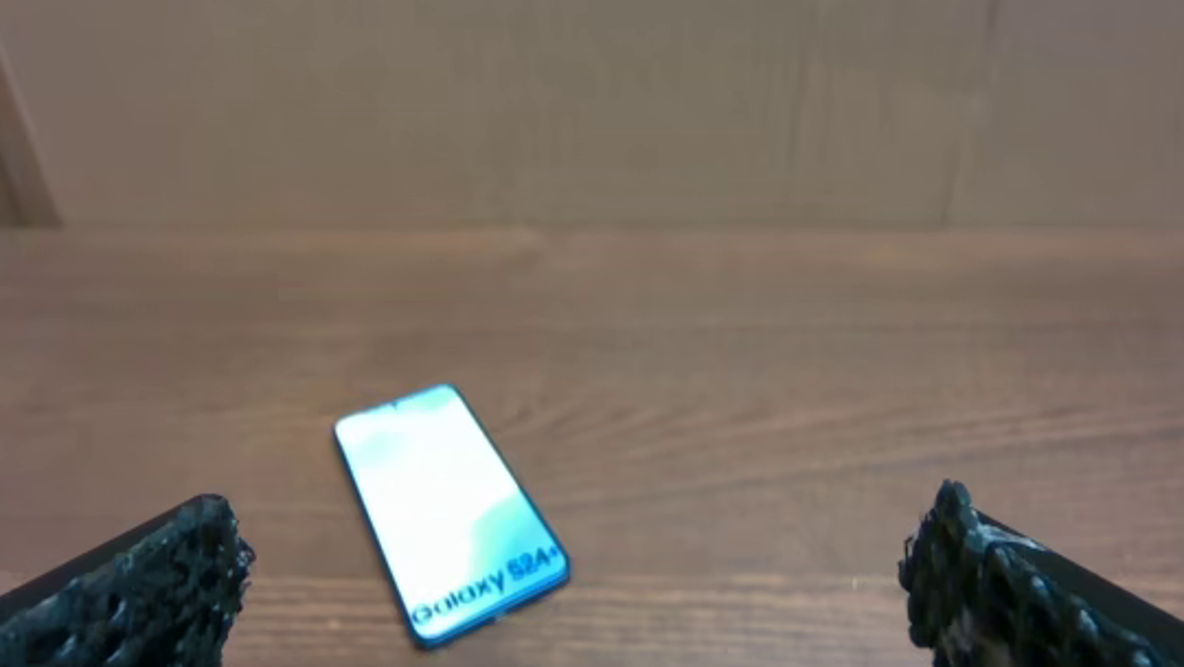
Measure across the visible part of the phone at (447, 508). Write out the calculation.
Real span ≈ 7.2 cm
Edges: (375, 537), (517, 482)
Span in pixels = √((517 − 375)² + (537 − 482)²) = 152 px
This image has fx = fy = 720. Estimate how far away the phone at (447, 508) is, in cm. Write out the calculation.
Depth = focal length × real span / span in pixels = 720 × 7.2 / 152 = 34.1 cm
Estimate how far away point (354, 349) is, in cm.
48.6
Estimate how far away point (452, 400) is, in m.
0.423
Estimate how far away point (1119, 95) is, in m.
0.594
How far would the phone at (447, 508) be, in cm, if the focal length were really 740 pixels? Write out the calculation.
Depth = focal length × real span / span in pixels = 740 × 7.2 / 152 = 35.1 cm
